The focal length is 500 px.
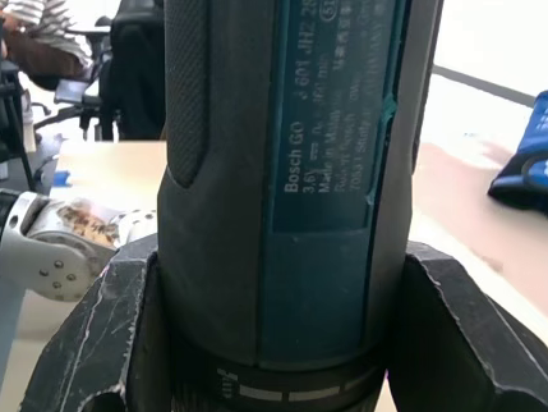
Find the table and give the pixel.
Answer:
[123,172]

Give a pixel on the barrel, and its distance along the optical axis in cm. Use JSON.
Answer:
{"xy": [289, 143], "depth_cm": 5.9}

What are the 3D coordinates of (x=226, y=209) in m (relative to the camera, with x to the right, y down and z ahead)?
(-0.006, 0.000, 0.062)

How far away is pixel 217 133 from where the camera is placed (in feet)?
0.197

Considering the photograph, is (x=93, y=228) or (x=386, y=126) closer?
(x=386, y=126)

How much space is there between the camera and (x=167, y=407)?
0.077 meters

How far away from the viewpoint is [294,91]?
57 millimetres

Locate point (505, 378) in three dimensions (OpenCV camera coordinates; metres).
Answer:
(0.026, 0.019, 0.059)

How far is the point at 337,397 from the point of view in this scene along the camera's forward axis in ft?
0.248

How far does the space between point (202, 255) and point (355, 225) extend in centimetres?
2.0

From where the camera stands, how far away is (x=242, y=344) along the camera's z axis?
0.069 meters

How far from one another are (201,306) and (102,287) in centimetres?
1.4

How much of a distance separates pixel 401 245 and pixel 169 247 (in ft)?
0.107

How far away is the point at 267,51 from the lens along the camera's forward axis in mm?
56

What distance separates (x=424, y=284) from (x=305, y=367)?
20mm

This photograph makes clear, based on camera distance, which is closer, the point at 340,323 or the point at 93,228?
the point at 340,323

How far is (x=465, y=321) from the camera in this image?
6.4 centimetres

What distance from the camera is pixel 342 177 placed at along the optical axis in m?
0.061
